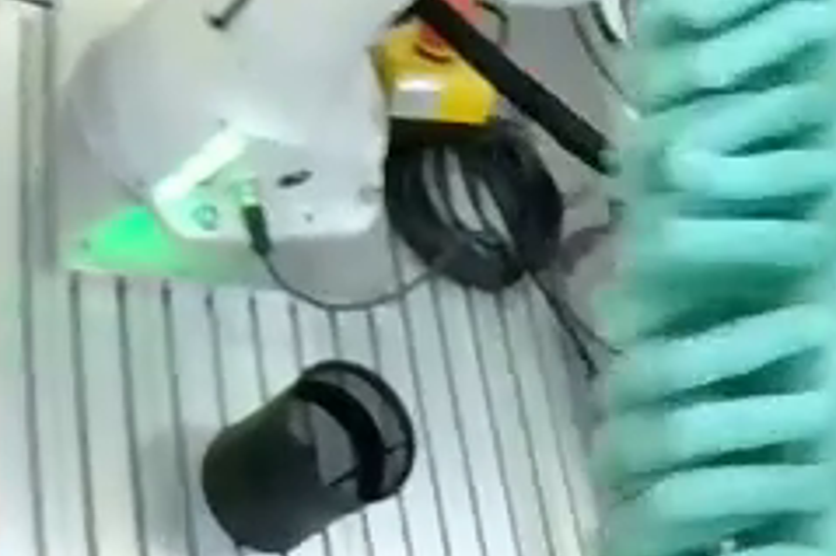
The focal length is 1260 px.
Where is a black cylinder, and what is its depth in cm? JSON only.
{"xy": [327, 445], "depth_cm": 54.8}
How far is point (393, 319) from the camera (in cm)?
71.5
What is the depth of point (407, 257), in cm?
73.5
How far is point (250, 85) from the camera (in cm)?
56.0
